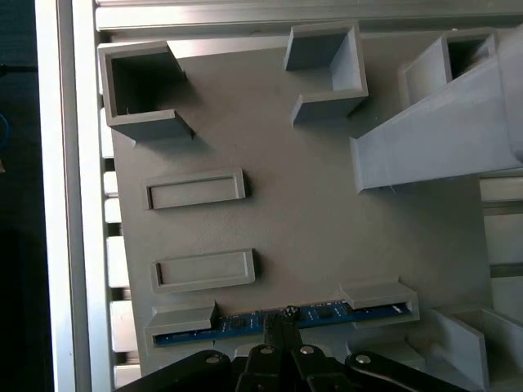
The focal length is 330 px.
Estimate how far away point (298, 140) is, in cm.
19.2
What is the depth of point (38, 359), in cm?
98.6
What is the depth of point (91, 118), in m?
0.198
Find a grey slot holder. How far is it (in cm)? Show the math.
Pixel: (224, 269)
Endpoints: (151, 278), (253, 265)
Span in pixels = sqrt((253 - 151)^2 + (278 - 265)^2) = 103 px
Actual span ≈ 5.7 cm
Distance from the camera = focal length * actual span / span in pixels = 330 * 5.7 / 103 = 18.3 cm
